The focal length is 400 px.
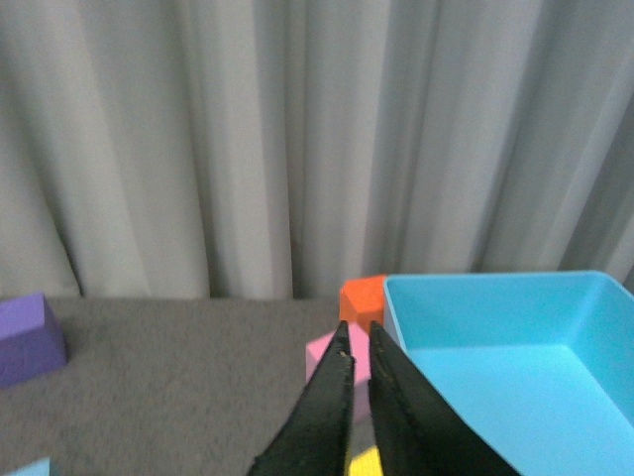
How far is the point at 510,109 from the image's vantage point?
416 mm

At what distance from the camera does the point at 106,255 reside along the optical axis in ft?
1.65

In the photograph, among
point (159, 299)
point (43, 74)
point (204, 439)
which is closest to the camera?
point (204, 439)

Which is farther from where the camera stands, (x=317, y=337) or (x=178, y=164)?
(x=317, y=337)

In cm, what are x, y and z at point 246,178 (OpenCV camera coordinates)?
(-8.2, -7.5, 45.4)

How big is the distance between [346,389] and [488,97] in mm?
436

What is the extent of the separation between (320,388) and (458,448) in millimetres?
26

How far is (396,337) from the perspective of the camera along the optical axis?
14.31 inches

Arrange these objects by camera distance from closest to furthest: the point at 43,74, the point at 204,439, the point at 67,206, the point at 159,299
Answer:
the point at 204,439 < the point at 43,74 < the point at 67,206 < the point at 159,299

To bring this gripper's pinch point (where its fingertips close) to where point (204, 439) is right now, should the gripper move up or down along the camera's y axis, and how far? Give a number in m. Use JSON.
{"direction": "down", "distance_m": 0.162}

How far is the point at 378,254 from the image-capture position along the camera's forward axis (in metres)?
0.53

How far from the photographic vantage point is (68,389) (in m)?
0.41

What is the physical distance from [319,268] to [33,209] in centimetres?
35.2

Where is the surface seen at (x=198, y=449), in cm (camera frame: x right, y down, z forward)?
(-10.9, 18.9, 35.8)

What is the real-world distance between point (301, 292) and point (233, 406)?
0.673 feet

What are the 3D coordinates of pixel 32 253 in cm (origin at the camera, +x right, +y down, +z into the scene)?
(-34.8, 1.3, 47.7)

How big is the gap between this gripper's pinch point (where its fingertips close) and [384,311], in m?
0.34

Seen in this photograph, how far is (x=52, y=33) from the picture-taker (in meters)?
0.37

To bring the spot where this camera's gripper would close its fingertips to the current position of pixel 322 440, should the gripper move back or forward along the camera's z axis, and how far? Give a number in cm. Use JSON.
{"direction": "back", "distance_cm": 3.8}

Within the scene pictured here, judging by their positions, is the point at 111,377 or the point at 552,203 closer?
the point at 111,377

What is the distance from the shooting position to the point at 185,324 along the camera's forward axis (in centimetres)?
50.2

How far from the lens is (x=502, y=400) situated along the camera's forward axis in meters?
0.40

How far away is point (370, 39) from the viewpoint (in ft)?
1.29

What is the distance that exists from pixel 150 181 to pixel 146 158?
0.090ft

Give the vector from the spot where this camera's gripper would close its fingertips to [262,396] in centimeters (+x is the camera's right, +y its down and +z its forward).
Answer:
(-6.6, 13.7, 30.9)

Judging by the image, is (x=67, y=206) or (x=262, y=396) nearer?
(x=262, y=396)

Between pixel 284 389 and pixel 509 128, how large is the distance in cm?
37.3
